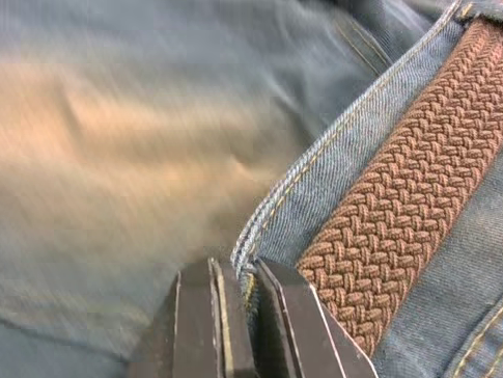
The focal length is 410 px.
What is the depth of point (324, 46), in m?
0.15
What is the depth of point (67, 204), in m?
0.10
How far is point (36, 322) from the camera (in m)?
0.09
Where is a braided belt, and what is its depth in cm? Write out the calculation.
Position in the image: (407, 216)
Edge pixels: (378, 151), (463, 205)
Apparent size = √((463 - 378)² + (205 - 151)²) = 101 px
Physical size ≈ 2.7 cm
Distance = focal length × physical size / apparent size = 410 × 2.7 / 101 = 11.0 cm
